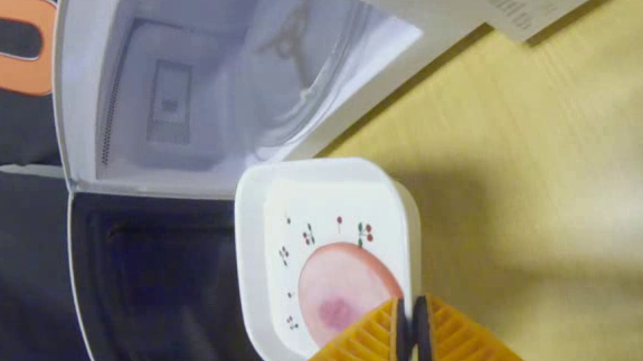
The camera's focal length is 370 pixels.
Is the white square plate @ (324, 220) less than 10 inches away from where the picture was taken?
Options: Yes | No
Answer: Yes
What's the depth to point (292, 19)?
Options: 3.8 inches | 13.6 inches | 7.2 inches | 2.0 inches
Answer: 13.6 inches
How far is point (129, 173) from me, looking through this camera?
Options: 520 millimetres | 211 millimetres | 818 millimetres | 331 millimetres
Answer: 331 millimetres
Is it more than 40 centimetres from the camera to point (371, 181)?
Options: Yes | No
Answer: No
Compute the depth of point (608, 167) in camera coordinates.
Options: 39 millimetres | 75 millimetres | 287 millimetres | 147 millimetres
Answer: 147 millimetres
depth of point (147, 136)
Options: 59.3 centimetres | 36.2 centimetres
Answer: 36.2 centimetres
